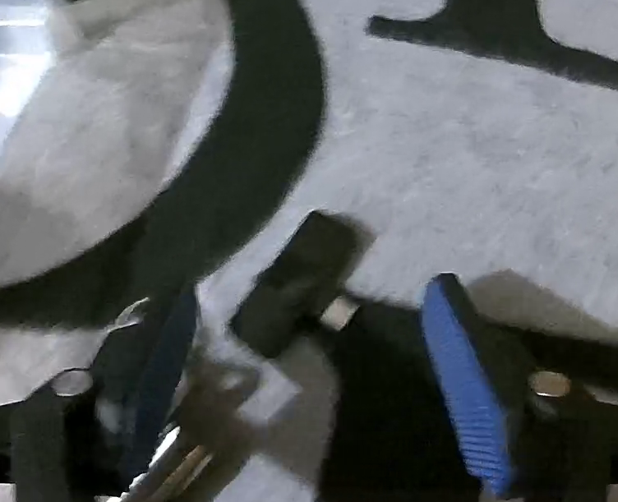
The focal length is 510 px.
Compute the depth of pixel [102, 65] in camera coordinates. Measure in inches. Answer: 7.3 inches
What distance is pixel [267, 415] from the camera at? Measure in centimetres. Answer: 12.9 centimetres
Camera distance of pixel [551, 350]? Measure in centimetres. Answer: 12.9 centimetres
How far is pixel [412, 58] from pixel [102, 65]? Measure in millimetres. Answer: 124 millimetres
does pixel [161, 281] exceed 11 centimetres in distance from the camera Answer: yes
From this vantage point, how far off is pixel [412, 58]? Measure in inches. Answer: 6.9 inches
